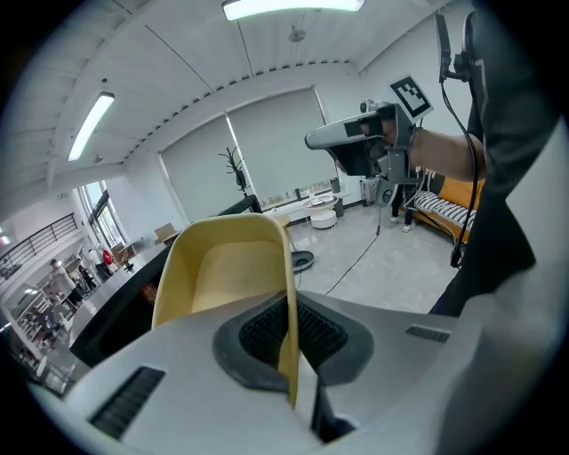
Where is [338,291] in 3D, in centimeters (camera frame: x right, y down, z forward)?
(48.2, 60.5, 111.2)

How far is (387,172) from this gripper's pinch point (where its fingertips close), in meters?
0.22

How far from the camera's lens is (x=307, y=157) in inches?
93.07

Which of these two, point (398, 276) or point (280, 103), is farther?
point (280, 103)

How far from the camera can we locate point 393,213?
162.0cm

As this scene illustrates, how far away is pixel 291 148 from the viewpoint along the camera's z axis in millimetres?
2284

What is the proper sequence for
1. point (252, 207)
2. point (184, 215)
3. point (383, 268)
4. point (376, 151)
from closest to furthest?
point (376, 151), point (252, 207), point (383, 268), point (184, 215)

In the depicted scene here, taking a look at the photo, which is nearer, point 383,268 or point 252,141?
point 383,268

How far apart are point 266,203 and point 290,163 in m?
0.92

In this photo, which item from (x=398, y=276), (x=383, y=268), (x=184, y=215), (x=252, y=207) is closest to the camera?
(x=252, y=207)

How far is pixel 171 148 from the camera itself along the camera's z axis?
2011 millimetres

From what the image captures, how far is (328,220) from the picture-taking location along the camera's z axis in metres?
2.09

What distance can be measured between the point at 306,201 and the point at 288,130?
1382 mm

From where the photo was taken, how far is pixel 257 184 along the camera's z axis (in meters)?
2.51

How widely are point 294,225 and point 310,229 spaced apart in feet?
1.43

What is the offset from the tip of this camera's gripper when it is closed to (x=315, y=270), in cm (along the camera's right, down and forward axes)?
(32.0, 45.3, 132.1)

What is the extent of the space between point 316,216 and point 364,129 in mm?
2094

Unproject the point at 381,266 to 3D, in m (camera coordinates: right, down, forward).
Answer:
(0.969, 0.414, 1.153)

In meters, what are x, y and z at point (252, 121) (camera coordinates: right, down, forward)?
(-0.612, -1.895, 2.039)

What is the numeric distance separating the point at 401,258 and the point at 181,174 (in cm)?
377.8

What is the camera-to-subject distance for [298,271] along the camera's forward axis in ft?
4.91

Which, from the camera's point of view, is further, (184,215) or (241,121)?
(184,215)

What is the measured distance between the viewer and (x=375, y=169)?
196 mm

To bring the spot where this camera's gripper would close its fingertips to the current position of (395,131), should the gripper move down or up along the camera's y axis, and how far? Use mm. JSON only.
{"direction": "up", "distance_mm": 187}

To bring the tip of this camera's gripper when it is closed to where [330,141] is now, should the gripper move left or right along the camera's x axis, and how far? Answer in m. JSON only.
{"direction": "right", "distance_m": 0.058}

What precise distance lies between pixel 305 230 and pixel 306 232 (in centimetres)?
7.0

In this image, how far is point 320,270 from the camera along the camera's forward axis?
1.41m
